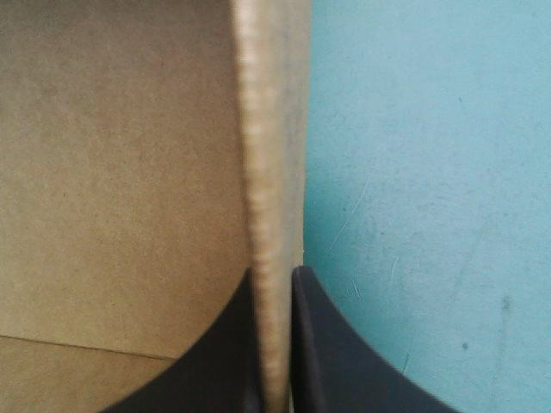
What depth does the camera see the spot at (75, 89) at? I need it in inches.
It's 6.4 in away.
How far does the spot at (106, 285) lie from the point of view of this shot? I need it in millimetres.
182 mm from the camera.
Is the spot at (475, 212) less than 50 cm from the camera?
Yes.
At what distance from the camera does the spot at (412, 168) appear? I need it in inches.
Looks like 12.1 in.
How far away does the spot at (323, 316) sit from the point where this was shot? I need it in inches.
I'd say 3.6 in.
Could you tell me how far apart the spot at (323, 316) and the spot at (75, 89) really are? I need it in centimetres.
Best guess: 13.0 cm.
